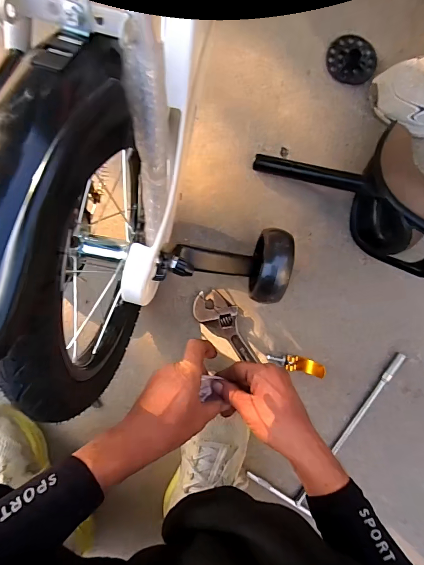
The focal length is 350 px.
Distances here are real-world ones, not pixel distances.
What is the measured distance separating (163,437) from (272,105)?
476 mm

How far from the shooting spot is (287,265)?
43.9cm

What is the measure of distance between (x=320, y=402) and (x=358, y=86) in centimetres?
48.5

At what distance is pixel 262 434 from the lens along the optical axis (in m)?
0.372

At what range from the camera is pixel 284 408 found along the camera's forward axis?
0.373 m

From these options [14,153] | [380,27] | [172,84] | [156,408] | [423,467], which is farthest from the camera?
[423,467]

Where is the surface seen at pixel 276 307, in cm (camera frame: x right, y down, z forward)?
(10.2, 3.9, 54.6)

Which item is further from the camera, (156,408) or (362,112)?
(362,112)

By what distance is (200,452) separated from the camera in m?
0.480

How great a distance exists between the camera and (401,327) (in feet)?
1.806

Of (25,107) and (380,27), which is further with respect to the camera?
(380,27)

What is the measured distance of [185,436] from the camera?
36.7 cm

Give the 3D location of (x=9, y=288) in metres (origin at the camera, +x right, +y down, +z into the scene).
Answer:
(-0.103, 0.003, 0.178)

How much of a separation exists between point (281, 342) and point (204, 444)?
0.626 ft

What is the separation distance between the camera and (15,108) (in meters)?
0.194

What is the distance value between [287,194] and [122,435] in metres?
0.398

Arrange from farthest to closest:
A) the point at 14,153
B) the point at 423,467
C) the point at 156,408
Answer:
the point at 423,467 > the point at 156,408 > the point at 14,153

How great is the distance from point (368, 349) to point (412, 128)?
1.099 ft

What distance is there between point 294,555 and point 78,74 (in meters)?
0.339

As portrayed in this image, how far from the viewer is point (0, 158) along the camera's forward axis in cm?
19.0

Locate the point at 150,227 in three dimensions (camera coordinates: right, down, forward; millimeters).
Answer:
(-55, -49, 312)

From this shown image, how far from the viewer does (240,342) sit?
0.540 metres

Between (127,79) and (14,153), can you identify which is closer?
(14,153)
